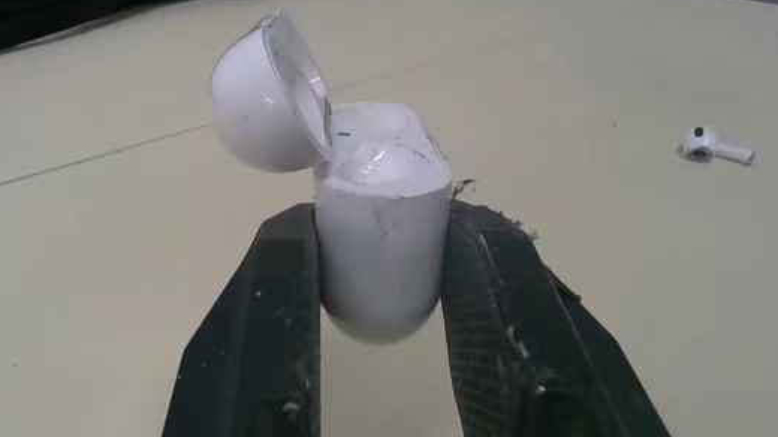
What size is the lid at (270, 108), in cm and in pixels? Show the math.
Physical size ≈ 2.0 cm
Endpoints: (241, 41), (297, 169)
Size in pixels = √((297 - 241)² + (169 - 41)²) = 140 px
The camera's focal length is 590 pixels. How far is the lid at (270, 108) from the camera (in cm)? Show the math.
Depth = focal length · physical size / size in pixels = 590 · 2.0 / 140 = 8.4 cm
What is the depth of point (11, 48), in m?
0.450
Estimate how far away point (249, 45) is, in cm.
8.2
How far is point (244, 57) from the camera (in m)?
0.081
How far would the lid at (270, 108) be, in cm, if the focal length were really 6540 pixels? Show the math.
Depth = focal length · physical size / size in pixels = 6540 · 2.0 / 140 = 93.4 cm
